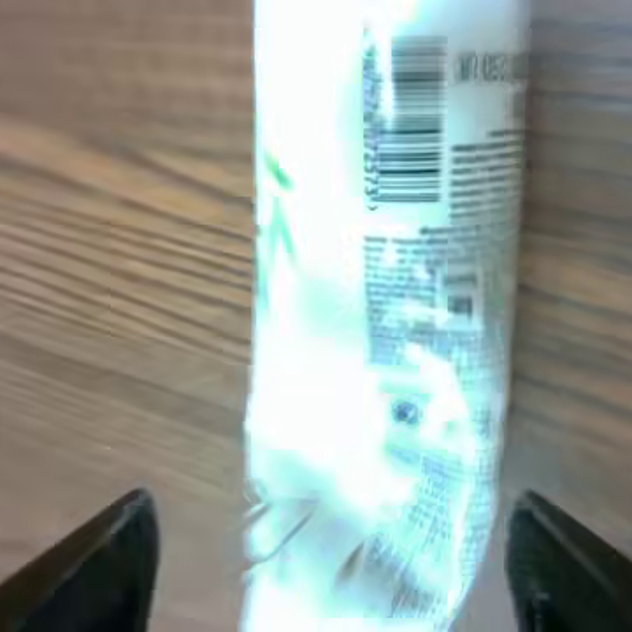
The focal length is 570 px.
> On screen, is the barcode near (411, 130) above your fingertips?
Yes.
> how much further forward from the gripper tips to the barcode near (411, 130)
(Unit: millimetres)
Still 22 mm.
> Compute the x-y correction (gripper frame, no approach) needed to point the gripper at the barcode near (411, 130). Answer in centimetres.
You'd move 1.3 cm to the right and 6.0 cm up.
